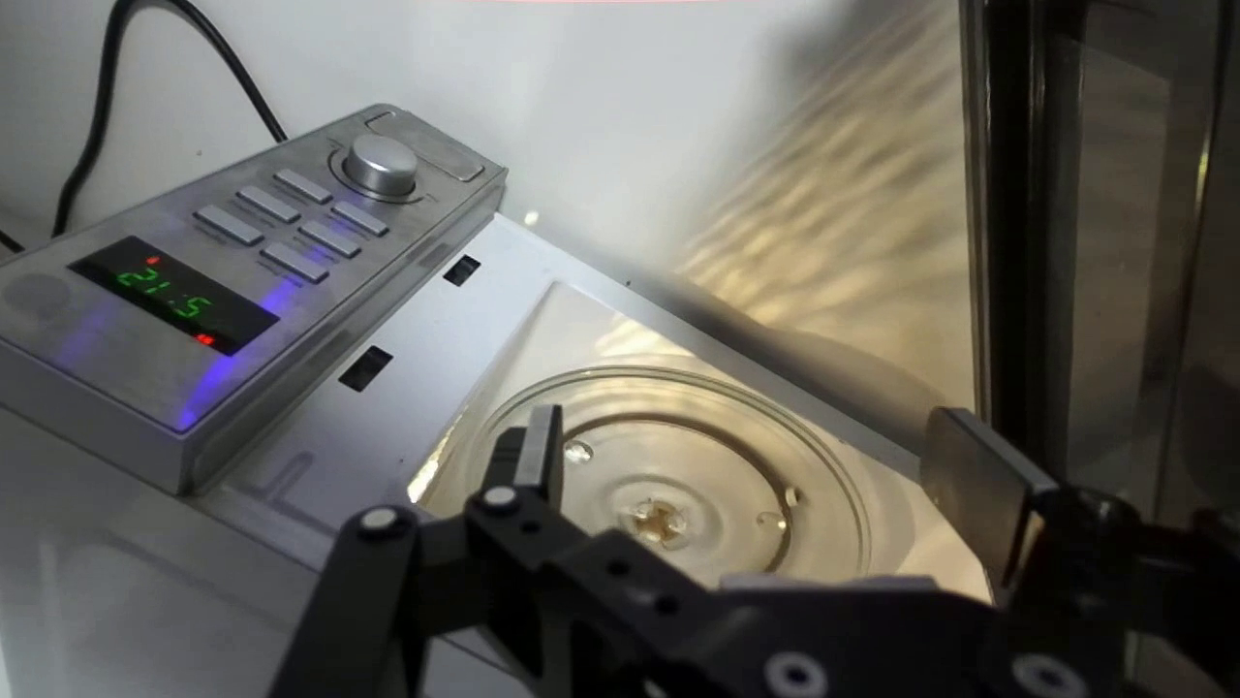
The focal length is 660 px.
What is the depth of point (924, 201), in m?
0.344
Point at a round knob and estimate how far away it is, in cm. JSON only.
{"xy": [381, 163], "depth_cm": 29.7}
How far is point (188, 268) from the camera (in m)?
0.220
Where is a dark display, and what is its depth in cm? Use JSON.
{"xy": [127, 268], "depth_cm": 21.0}
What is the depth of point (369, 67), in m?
0.375
